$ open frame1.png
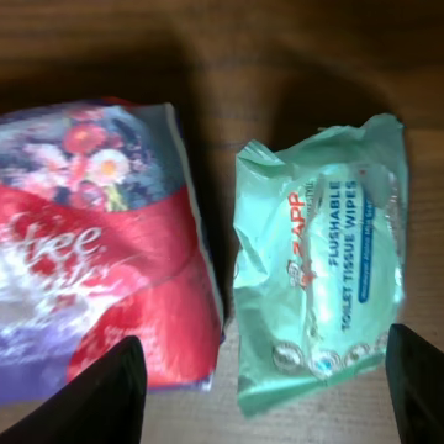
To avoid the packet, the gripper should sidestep left.
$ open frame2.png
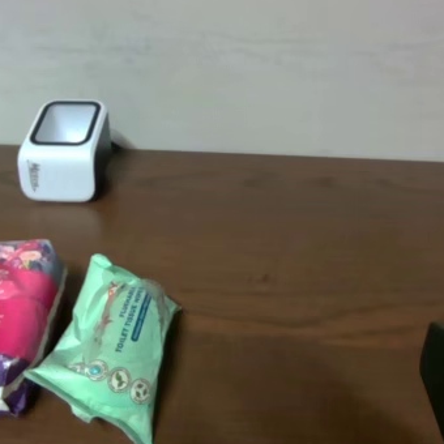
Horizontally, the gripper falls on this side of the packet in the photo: right
